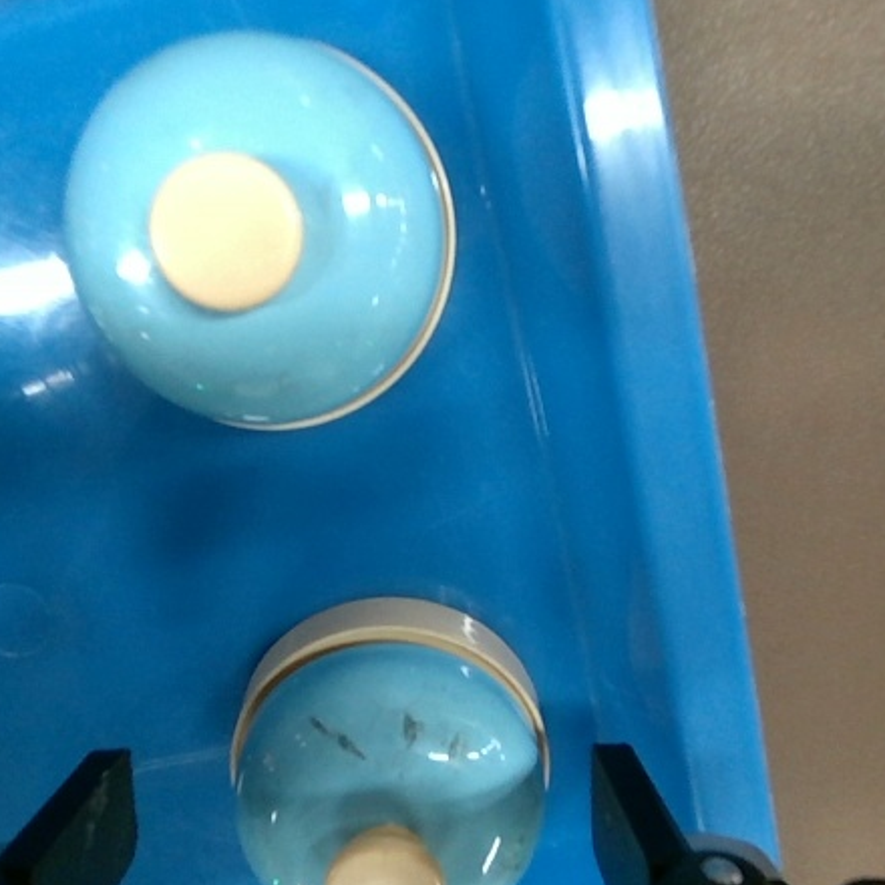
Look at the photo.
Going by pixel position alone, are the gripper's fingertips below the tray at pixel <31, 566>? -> Yes
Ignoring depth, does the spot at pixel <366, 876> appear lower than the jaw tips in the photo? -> Yes
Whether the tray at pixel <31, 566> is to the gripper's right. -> No
